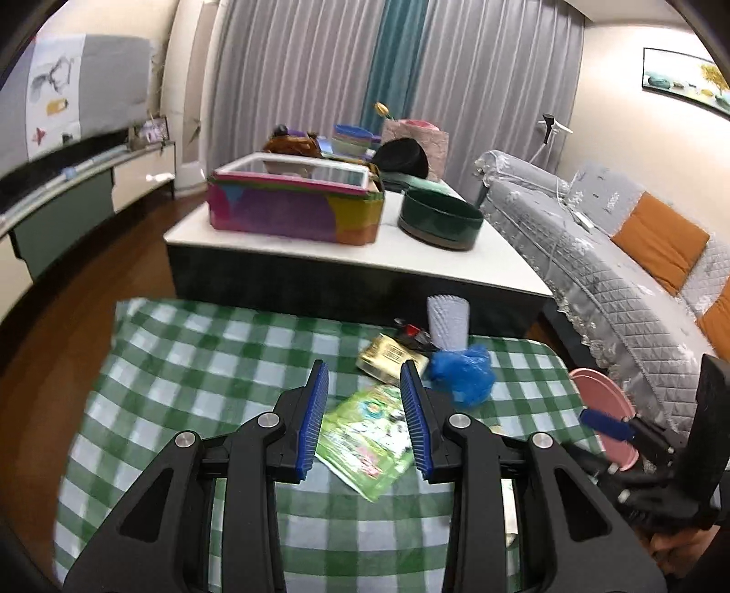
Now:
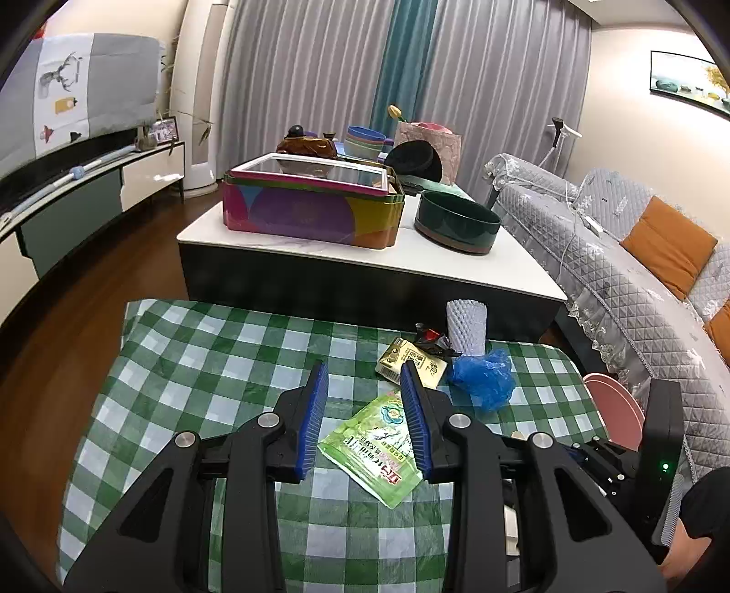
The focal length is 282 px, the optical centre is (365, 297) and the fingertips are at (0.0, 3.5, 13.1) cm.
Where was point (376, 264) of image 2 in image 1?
[357, 262]
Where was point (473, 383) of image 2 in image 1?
[453, 378]
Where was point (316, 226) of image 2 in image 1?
[299, 225]
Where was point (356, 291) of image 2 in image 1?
[337, 288]
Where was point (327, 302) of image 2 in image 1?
[309, 299]
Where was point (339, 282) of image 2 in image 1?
[321, 279]
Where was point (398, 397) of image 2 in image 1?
[379, 393]
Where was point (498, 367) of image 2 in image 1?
[476, 362]
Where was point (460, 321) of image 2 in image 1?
[441, 316]
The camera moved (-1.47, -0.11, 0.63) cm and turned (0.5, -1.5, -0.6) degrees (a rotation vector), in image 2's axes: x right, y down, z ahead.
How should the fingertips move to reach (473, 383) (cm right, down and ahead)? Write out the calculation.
Match in image 1: (453, 378)
Lens distortion: too large to triangulate
Estimated depth ≈ 28.8 cm
Right of the camera ≈ 12.1 cm
Down from the camera ≈ 9.6 cm
From the fingertips = (right, down, depth) − fingertips = (12.1, 9.6, 28.8) − (0.0, 3.5, 13.1) = (12.1, 6.1, 15.7) cm
Between the fingers? no
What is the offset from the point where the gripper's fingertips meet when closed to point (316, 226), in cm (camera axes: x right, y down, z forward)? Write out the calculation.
Match in image 1: (299, 225)
Lens distortion: small
With the camera's turn undone = (299, 225) rotated by (-0.5, 1.5, 0.6) degrees = (308, 227)
Parallax in x = 308 − 316 = -8 px, too small to triangulate
Estimated depth ≈ 34.3 cm
Right of the camera ≈ -6.1 cm
Down from the camera ≈ -9.0 cm
From the fingertips = (right, down, depth) − fingertips = (-6.1, -9.0, 34.3) − (0.0, 3.5, 13.1) = (-6.1, -12.5, 21.2) cm
Between the fingers? no
